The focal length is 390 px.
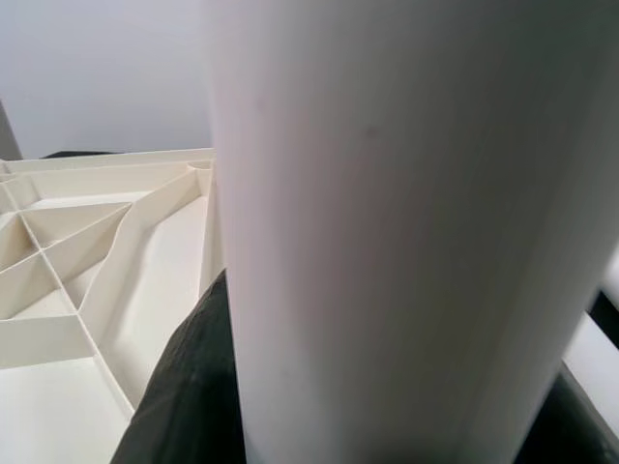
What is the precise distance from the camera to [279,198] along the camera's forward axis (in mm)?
50

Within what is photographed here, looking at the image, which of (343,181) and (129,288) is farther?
(129,288)

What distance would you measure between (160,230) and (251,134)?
275 millimetres

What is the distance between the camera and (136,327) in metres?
0.208

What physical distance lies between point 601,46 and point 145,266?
26.7 cm

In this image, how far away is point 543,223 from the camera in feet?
0.157

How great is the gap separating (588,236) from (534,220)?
11 millimetres

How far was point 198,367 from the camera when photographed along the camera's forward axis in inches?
2.39

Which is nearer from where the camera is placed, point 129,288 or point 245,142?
point 245,142

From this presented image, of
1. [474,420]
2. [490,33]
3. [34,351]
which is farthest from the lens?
[34,351]

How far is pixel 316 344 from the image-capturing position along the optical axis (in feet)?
0.180

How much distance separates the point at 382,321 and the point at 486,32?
0.116ft

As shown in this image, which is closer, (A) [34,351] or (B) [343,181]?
(B) [343,181]

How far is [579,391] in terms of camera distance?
0.209 ft

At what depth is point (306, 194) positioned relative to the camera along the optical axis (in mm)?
48

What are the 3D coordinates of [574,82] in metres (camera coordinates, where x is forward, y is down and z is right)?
(0.041, -0.015, 0.028)

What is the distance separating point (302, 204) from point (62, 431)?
16.2 cm

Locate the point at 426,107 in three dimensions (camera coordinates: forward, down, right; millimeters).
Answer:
(42, -13, 12)

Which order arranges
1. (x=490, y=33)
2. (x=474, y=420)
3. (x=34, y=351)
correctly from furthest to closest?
1. (x=34, y=351)
2. (x=474, y=420)
3. (x=490, y=33)

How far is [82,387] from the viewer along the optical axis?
0.172m

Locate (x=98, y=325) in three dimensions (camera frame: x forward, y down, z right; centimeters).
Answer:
(20.8, 5.3, -11.3)

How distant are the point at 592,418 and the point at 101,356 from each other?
19.6 cm

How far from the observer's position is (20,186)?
371 mm
